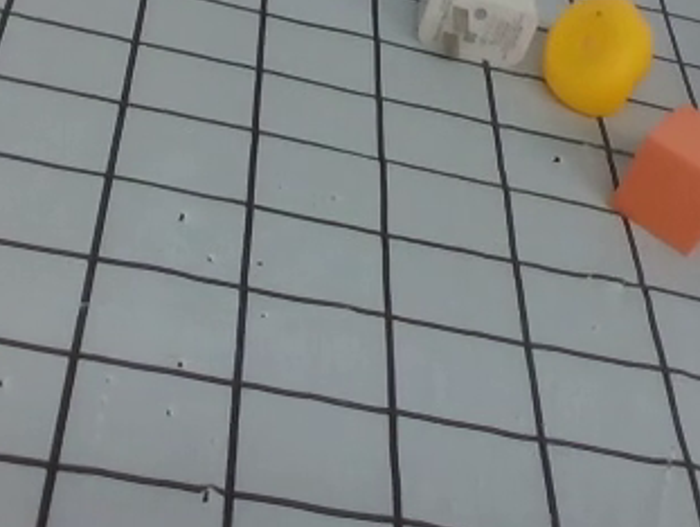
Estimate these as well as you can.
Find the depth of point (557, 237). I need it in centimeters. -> ~50 cm
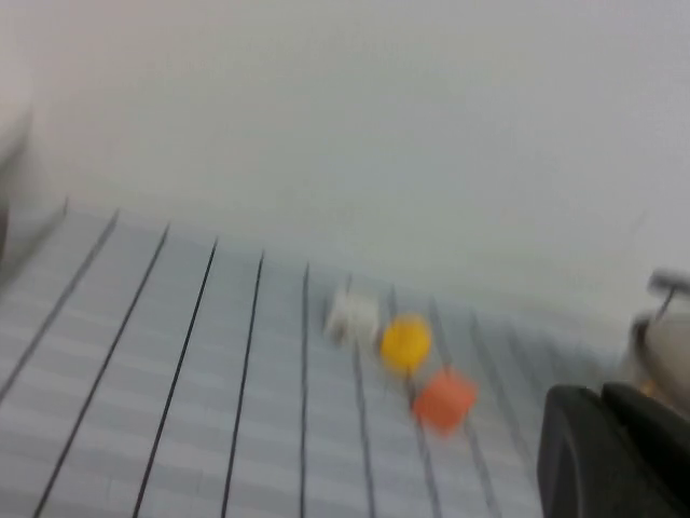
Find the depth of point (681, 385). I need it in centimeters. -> ~47 cm
